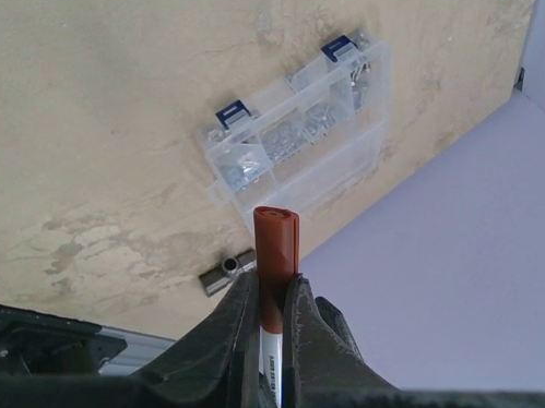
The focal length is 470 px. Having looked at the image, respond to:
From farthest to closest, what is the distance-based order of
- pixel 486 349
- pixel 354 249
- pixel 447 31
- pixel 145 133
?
pixel 354 249
pixel 486 349
pixel 447 31
pixel 145 133

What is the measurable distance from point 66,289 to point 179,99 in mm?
254

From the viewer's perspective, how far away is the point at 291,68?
440 mm

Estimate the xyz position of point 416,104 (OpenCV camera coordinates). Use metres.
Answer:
(0.195, -0.135, 0.624)

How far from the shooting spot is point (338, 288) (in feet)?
2.603

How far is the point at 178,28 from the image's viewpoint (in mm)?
346

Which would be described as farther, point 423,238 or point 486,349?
point 423,238

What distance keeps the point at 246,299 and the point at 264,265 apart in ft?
0.077

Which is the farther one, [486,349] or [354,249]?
[354,249]

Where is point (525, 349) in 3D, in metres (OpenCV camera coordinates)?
(0.382, 0.219, 0.680)

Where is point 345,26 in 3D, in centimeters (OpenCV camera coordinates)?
(6.9, -16.7, 43.8)

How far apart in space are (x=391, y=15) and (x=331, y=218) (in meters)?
0.364

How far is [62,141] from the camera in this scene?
365 millimetres

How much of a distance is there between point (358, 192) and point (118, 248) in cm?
38.8

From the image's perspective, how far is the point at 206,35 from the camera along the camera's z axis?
362 millimetres

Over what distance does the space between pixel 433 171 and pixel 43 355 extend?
2.126 feet

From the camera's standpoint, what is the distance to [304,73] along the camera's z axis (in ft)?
1.452

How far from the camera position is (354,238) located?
81.4 centimetres

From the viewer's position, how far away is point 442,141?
773 mm

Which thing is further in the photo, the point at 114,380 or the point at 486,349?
the point at 486,349

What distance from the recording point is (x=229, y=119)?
417 millimetres

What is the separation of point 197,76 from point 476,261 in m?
0.567

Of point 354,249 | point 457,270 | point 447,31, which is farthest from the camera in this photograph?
point 354,249
